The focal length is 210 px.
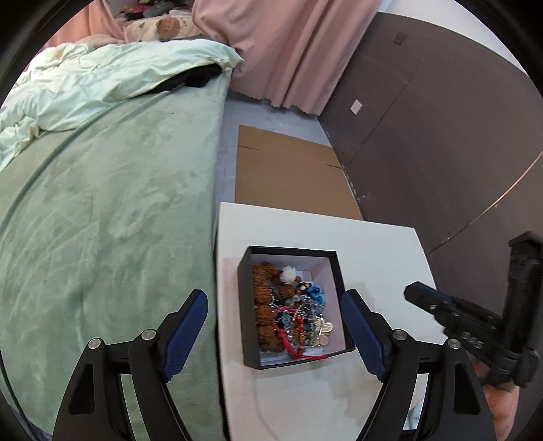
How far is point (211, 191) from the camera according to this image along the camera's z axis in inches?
12.21

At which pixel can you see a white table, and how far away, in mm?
[373,244], 351 mm

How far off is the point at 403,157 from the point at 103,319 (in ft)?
3.704

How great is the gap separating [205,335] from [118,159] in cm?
31.0

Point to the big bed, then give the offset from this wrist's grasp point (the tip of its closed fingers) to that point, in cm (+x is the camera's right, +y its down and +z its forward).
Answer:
[102, 221], offset (-22.8, -5.5, 8.0)

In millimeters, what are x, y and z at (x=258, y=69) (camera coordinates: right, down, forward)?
(-106, -1157, 1113)

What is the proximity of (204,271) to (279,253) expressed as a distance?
0.313ft

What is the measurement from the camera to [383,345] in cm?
6.6

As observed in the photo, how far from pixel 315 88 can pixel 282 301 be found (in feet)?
5.234

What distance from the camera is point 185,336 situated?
0.080 meters

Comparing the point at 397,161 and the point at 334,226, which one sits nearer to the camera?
the point at 334,226

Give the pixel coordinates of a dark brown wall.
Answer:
[441,136]

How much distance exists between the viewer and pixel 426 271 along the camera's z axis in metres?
0.366

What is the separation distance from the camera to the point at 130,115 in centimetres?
32.7

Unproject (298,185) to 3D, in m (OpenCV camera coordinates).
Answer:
(0.131, -0.260, 1.048)

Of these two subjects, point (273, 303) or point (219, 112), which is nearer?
point (273, 303)

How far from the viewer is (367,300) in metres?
0.286

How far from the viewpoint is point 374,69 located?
89.2 cm

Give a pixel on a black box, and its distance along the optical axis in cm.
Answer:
[292, 305], 21.1 cm

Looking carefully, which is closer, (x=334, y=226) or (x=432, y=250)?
(x=334, y=226)

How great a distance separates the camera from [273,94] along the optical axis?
1.305 meters

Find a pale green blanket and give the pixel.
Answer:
(102, 75)
